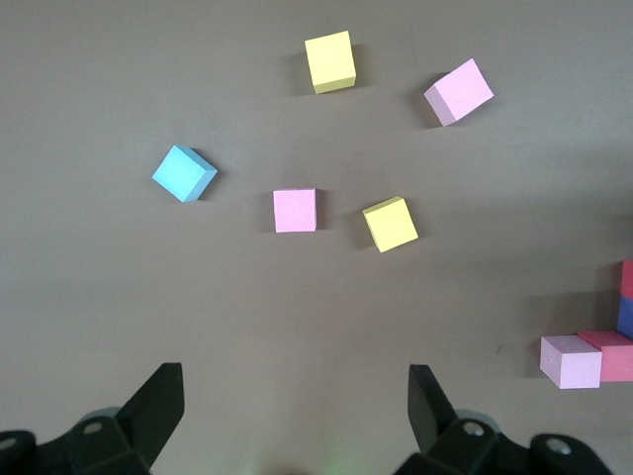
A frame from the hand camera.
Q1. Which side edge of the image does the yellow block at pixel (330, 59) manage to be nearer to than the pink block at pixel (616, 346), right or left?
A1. left

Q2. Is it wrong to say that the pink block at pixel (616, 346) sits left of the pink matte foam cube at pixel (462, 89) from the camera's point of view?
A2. yes

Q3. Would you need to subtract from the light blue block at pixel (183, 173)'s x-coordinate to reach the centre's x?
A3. no

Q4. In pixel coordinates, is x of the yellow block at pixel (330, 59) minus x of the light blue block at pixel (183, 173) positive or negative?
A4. positive

